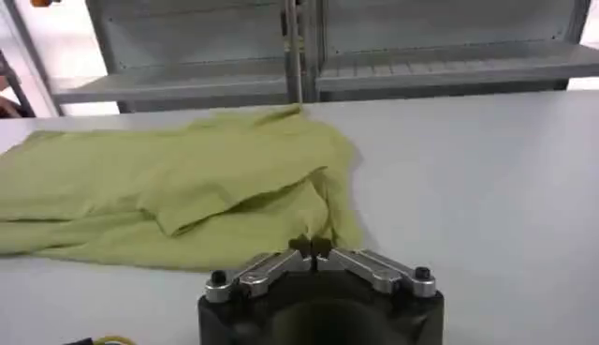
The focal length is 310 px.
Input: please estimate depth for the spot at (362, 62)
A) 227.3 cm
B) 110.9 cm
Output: B
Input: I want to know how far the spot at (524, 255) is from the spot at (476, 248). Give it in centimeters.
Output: 3.1 cm
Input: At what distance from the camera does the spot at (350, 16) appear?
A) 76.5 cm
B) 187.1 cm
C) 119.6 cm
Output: C
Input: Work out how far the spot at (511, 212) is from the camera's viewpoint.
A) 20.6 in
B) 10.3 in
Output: B
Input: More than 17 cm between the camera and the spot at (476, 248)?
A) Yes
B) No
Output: A
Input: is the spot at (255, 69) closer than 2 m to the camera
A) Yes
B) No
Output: A
